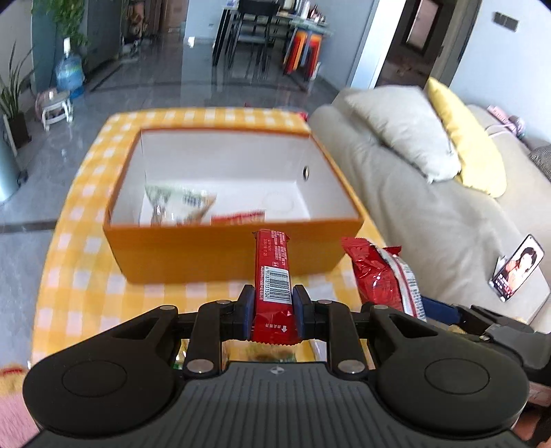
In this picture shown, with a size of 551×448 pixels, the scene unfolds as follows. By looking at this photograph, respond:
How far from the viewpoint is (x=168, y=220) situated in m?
0.287

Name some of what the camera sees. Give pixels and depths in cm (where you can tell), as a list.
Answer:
- red packet (238, 218)
- orange box (224, 255): 27.8 cm
- yellow checked tablecloth (69, 269): 26.8 cm
- phone (517, 272)
- long red snack bar (274, 276): 14.6 cm
- pale green packet (179, 203): 31.0 cm

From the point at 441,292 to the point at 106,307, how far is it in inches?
23.18

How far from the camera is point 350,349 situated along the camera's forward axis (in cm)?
6.8

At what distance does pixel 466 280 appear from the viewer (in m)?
0.434

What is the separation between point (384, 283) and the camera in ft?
0.631

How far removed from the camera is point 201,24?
316.5 centimetres

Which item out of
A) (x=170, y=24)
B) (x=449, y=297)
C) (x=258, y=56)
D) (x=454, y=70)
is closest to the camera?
(x=449, y=297)

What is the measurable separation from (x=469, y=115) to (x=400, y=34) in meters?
4.226

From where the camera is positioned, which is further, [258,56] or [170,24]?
[170,24]

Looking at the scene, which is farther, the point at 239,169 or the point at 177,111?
the point at 177,111

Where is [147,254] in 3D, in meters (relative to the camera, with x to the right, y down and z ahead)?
(-0.137, 0.026, 0.248)

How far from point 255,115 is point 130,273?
1.845 feet

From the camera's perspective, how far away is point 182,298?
0.296 m

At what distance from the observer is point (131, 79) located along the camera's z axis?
5.990 ft

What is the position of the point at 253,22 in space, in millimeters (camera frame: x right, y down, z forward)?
(-271, -2431, 2284)

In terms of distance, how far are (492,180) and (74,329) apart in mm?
1170

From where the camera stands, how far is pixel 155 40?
3259 millimetres
